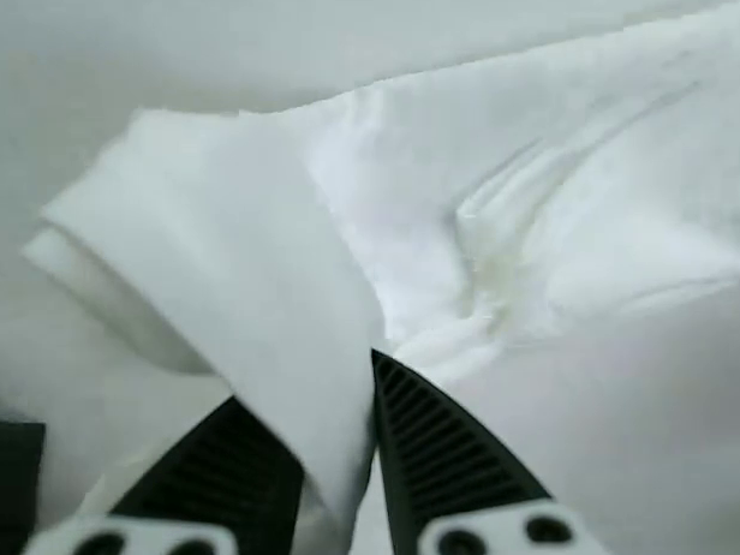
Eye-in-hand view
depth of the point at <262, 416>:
12.5 centimeters.
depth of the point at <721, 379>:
22.9 centimeters.
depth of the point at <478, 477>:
10.8 centimeters.
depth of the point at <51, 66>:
19.2 centimeters.
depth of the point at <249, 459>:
11.5 centimeters.
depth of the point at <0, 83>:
19.4 centimeters.
